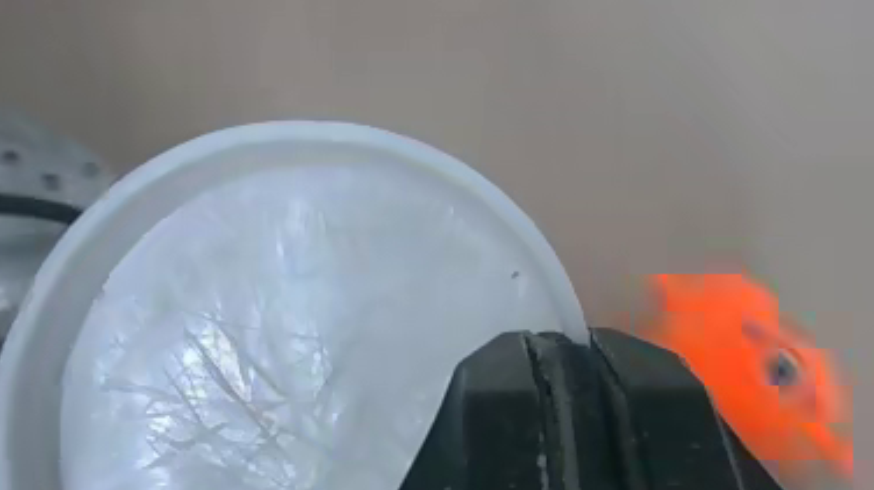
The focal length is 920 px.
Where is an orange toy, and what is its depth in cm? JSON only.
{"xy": [772, 384], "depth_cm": 35.0}
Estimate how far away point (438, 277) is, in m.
0.110
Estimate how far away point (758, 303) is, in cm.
38.1
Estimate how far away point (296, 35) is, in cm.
41.2
